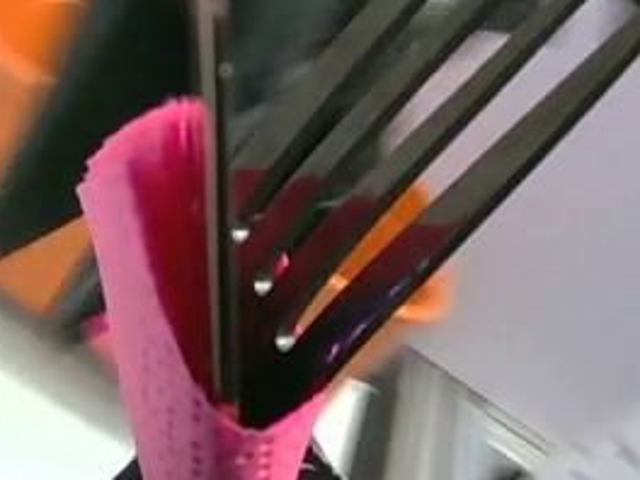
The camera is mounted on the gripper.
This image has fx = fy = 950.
1. Pixel (132, 27) from pixel (90, 56), distance? In centimeters, please. Tell me briefly.
Straight-line distance, pixel (132, 27) to pixel (90, 56): 1.3 centimetres.
2. Tell me the distance from the camera to pixel (93, 367). In centimeters, please. Tell me briefly.
The distance between the lens and pixel (93, 367) is 64.0 centimetres.
3. Distance to pixel (132, 27) exceeds distance to pixel (180, 287) by how much? In centimeters, please. Tell me briefly.
Depth-wise, pixel (132, 27) exceeds pixel (180, 287) by 16.7 centimetres.
4. What's the distance to pixel (624, 88) from the camera position? In centimeters, please. Tell me briefly.
Looking through the camera, pixel (624, 88) is about 76.0 centimetres away.
5. Camera-wise, pixel (158, 221) or pixel (427, 430), which is closer? Use a full sentence.
Of the two, pixel (158, 221) and pixel (427, 430), the one nearest the camera is pixel (158, 221).
6. i need the depth for pixel (90, 56)
In centimeters, please. Tell me briefly.
The distance between the lens and pixel (90, 56) is 24.4 centimetres.
7. If you measured straight from pixel (180, 287) to pixel (158, 221) with a ruler, what would you get? In centimeters, please. Tell me briefly.
The distance of pixel (180, 287) from pixel (158, 221) is about 0.6 centimetres.
